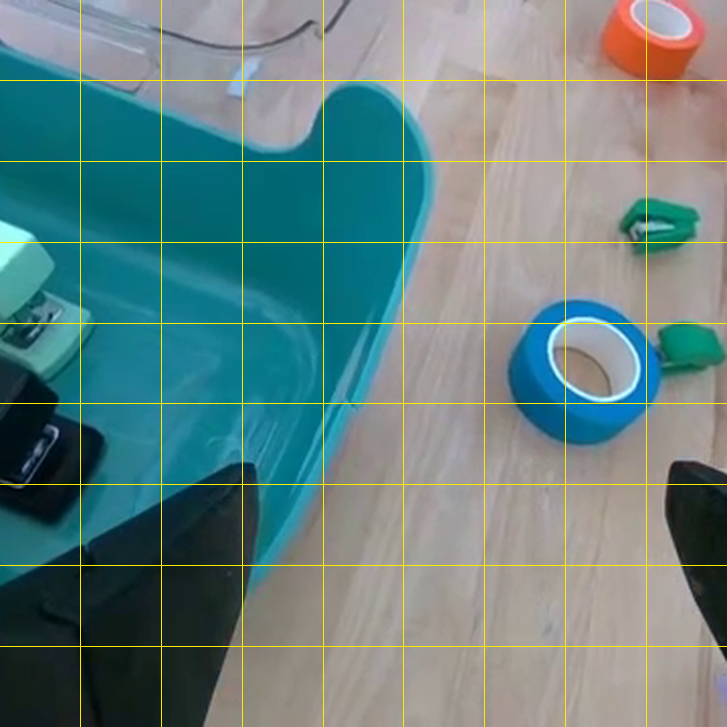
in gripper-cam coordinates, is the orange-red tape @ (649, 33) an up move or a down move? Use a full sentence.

The gripper, to aim squarely at the orange-red tape @ (649, 33), must move in the image up.

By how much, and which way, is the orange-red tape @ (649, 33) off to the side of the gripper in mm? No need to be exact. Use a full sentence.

Taken left-right from the claw, the orange-red tape @ (649, 33) is located 146 millimetres right.

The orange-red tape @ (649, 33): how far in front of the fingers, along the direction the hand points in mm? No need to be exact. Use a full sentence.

Counting only the direction the gripper points, the orange-red tape @ (649, 33) is ahead of the jaw tips by 360 millimetres.

